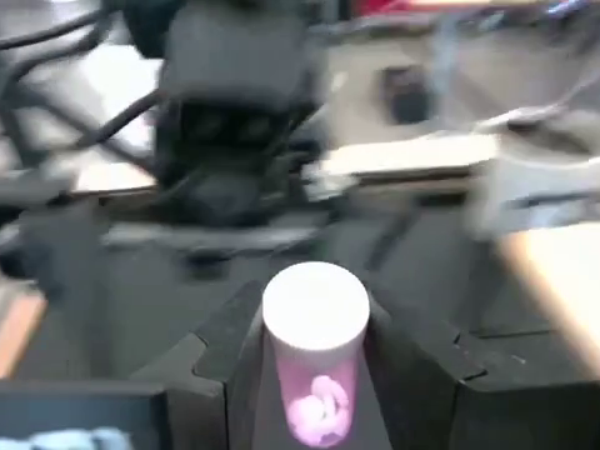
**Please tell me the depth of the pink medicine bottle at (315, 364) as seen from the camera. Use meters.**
0.098

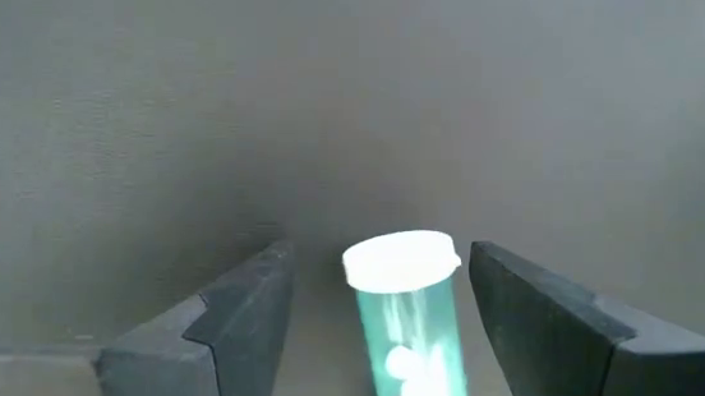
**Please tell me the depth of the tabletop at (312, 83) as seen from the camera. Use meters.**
0.111

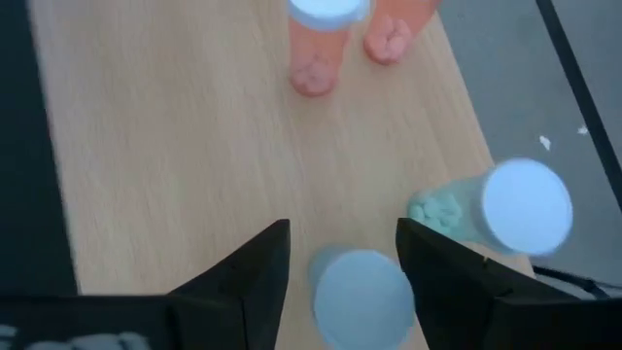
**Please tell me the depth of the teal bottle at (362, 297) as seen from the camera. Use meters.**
0.076

